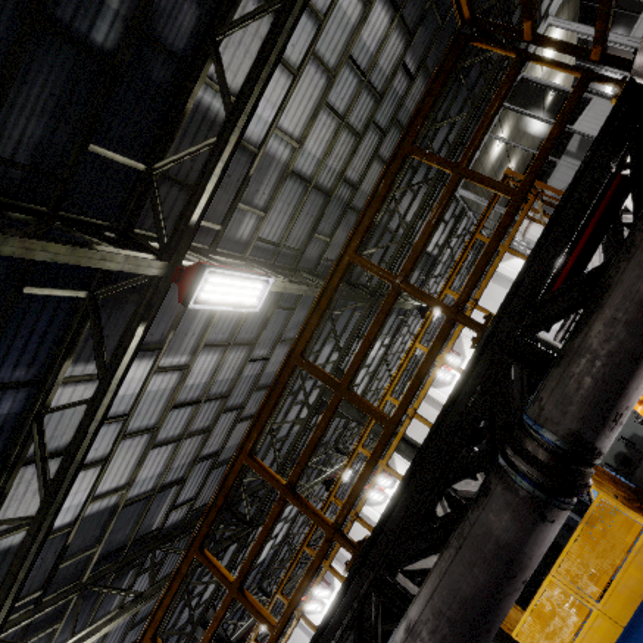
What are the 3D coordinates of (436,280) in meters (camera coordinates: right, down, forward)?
(5.43, -2.00, 21.53)

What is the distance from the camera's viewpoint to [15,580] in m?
7.08

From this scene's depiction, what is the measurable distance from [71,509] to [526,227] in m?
10.3

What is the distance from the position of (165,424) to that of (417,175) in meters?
9.55

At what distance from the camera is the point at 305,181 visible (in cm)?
923

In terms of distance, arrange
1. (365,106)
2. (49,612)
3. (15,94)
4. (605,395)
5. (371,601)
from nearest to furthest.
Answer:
(605,395), (371,601), (15,94), (365,106), (49,612)

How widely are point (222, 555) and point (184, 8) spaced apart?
16691mm

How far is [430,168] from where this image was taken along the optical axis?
14060 millimetres

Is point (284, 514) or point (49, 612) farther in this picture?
point (284, 514)

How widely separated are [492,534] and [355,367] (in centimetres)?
154

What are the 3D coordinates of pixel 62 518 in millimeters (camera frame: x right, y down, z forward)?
(-4545, 3428, 9137)

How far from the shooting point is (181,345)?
9.10 m

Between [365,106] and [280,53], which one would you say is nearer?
[280,53]

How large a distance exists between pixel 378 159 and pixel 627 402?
9829mm

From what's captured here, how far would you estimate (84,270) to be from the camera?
21.4 feet

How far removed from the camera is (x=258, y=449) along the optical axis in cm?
1442

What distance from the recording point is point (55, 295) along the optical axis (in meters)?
6.40

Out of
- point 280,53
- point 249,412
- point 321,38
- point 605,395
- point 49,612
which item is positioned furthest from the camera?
point 249,412

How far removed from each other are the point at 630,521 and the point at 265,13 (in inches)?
431

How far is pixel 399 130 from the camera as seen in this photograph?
446 inches

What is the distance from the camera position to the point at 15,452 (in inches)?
283

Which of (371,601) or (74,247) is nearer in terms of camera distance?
(371,601)

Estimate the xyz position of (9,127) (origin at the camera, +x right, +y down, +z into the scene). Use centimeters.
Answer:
(-316, -201, 487)
